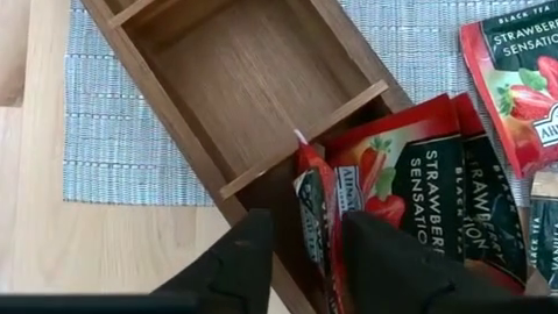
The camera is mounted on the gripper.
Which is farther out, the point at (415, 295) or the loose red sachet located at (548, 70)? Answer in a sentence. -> Given the point at (415, 295) and the loose red sachet located at (548, 70), the farther one from the lens is the loose red sachet located at (548, 70).
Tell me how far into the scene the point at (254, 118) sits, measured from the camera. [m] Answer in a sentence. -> From where the picture was taken, the point at (254, 118) is about 0.183 m away.
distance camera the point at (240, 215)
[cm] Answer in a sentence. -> The point at (240, 215) appears at a camera distance of 13.8 cm.
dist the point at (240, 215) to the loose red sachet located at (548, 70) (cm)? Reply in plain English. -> Straight-line distance, the point at (240, 215) to the loose red sachet located at (548, 70): 15.7 cm.
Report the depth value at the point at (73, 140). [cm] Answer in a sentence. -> The depth of the point at (73, 140) is 19.0 cm.
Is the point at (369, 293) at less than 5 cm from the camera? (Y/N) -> N
